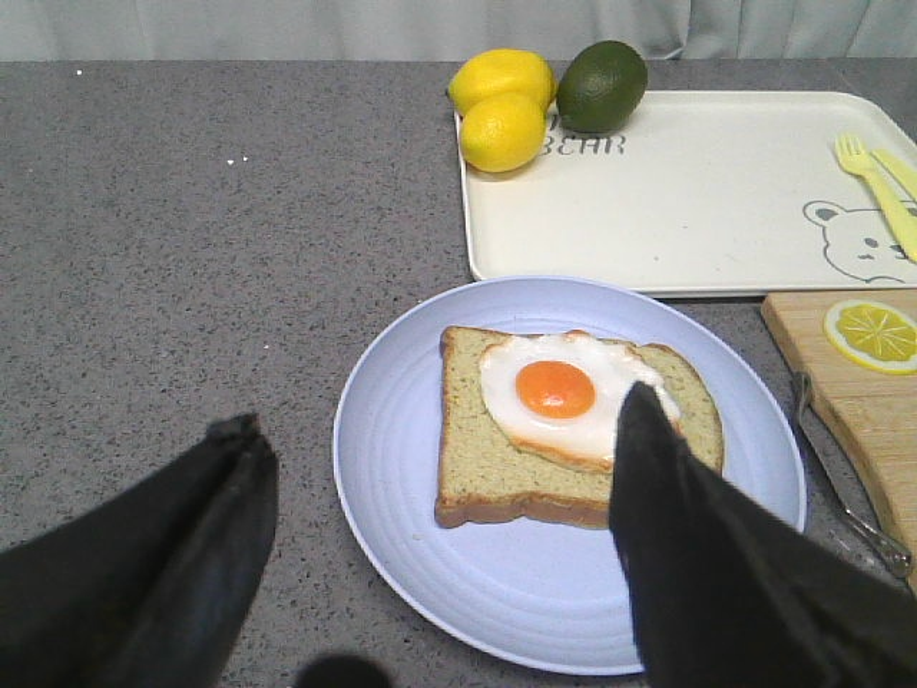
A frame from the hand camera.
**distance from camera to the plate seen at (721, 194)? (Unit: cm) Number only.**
54

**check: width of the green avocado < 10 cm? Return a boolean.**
true

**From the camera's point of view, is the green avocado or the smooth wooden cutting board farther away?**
green avocado

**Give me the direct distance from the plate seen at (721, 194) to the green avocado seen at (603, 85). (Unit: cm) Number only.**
13

